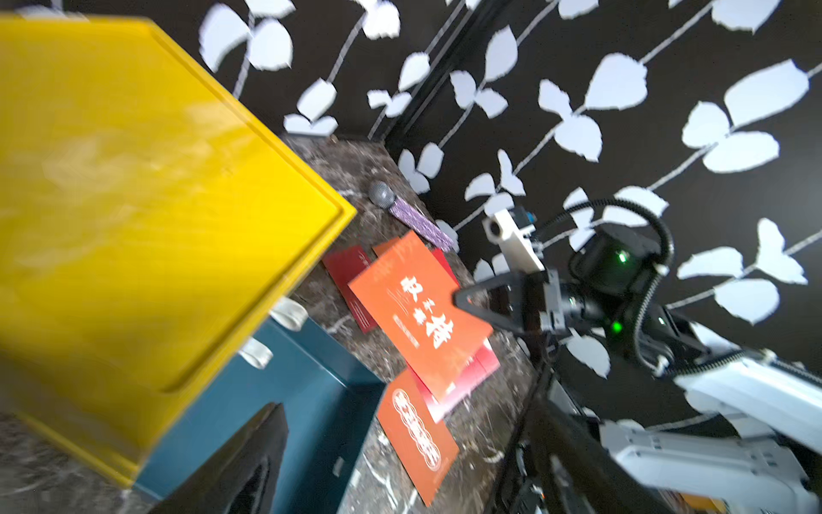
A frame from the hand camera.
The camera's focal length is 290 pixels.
In my own camera frame, to point at the yellow box at (x=169, y=220) I have to go up.
In the wrist camera view, aligning the jaws with the card at (x=426, y=448) takes a move of 3.4 centimeters to the right and 34.9 centimeters down.
Depth-wise, along the approach, the yellow box at (x=169, y=220) lies in front of the fingers by 8.0 centimeters.
From the hand's current position, the yellow box at (x=169, y=220) is to the left.
Along the tool axis, the card at (x=426, y=448) sits beyond the tool tip by 19.2 centimeters.
